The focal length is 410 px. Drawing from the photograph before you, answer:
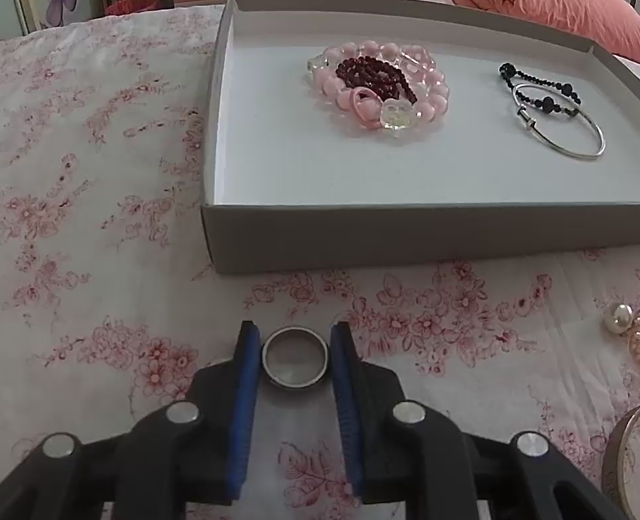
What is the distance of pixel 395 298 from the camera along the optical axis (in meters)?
0.145

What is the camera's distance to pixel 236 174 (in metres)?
0.172

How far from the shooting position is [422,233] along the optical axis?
135mm

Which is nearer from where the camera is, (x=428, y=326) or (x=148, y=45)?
(x=428, y=326)

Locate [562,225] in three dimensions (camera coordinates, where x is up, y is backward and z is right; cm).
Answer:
(1.2, -14.2, 9.7)

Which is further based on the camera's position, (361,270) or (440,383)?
(361,270)

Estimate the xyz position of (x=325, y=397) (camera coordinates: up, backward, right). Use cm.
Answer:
(-4.2, -12.1, 0.2)

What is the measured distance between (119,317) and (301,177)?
0.094m

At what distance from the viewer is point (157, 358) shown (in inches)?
4.84

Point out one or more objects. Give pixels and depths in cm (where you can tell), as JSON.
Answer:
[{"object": "silver ring", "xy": [295, 365]}, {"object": "pink bead bracelet", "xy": [380, 85]}, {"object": "black bead bracelet", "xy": [537, 91]}, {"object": "silver bangle", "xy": [560, 128]}, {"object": "grey tray", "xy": [464, 238], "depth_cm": 14.1}]

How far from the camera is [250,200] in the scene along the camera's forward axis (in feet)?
0.537

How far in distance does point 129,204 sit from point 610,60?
389 millimetres

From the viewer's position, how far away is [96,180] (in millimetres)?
167

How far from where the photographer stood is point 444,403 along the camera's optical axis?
12.2 centimetres

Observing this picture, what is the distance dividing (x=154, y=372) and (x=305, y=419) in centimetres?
5.0

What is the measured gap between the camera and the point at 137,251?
146 millimetres

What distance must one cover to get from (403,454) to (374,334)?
0.064 meters

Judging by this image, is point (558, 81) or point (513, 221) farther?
point (558, 81)
